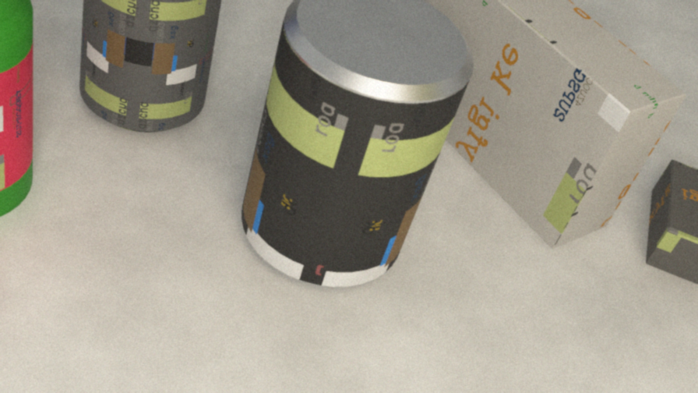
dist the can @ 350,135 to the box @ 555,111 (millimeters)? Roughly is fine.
131 mm
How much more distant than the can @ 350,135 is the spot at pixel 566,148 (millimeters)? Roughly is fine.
89 mm
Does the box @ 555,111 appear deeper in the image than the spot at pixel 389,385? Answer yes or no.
yes
